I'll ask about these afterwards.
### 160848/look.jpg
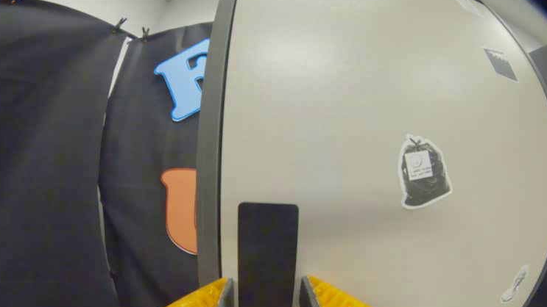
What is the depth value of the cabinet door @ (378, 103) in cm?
~13.3 cm.
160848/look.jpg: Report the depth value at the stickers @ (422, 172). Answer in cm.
~12.3 cm.
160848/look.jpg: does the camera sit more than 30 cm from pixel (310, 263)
No.
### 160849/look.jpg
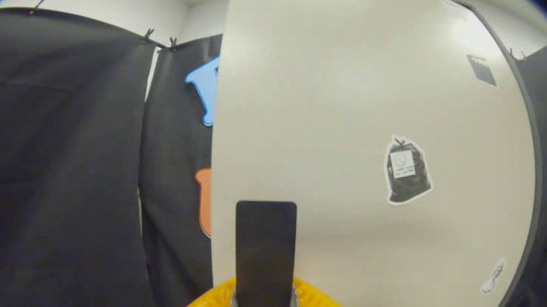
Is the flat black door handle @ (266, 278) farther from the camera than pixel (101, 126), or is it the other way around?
Pixel (101, 126).
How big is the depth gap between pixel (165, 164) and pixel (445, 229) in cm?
~67.7 cm.
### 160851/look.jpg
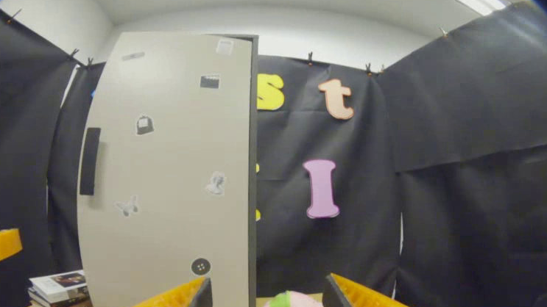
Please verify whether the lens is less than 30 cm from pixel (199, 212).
No.
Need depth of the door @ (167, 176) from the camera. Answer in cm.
~42.5 cm.
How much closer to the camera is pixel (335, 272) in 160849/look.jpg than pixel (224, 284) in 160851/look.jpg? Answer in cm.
25.9 cm.
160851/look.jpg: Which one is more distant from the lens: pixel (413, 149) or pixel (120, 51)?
Pixel (413, 149).
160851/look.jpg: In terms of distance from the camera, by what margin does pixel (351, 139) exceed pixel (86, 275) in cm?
~78.8 cm.
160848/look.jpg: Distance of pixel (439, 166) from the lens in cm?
~12.2 cm.
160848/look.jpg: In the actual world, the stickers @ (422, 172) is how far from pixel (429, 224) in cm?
~3.6 cm.
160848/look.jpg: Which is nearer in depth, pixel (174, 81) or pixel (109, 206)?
Pixel (109, 206).
